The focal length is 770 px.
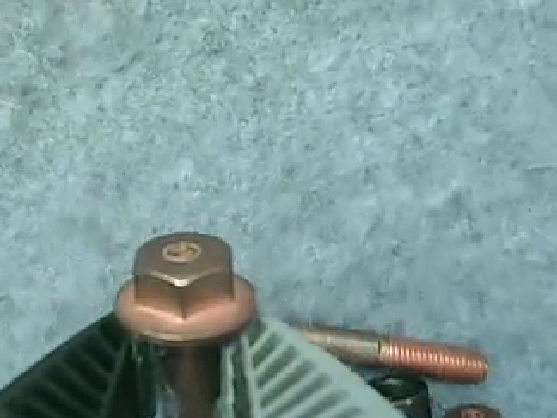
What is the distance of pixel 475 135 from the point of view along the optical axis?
204mm

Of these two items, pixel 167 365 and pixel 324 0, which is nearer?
pixel 167 365

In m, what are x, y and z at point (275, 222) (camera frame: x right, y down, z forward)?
(-0.001, 0.004, 0.208)

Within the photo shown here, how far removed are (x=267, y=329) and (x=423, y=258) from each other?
0.104 metres

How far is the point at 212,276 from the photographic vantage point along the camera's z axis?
113mm

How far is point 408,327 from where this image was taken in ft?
0.704

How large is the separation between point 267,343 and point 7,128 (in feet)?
0.398

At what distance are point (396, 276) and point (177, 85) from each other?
77mm

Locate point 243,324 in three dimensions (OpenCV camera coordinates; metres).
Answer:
(-0.005, 0.017, 0.114)

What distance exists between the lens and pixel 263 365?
0.108 m

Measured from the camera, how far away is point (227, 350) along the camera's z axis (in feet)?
0.368

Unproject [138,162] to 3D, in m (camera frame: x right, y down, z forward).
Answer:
(-0.037, -0.012, 0.204)

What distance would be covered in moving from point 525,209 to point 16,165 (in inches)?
5.30

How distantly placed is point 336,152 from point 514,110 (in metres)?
0.045

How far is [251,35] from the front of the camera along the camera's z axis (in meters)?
0.199

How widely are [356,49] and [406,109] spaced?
2.0cm

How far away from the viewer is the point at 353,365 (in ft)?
0.694

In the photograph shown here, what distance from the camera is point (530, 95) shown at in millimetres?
203

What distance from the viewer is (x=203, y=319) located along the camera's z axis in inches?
4.44

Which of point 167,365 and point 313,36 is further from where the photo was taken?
point 313,36

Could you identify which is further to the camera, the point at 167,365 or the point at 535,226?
the point at 535,226
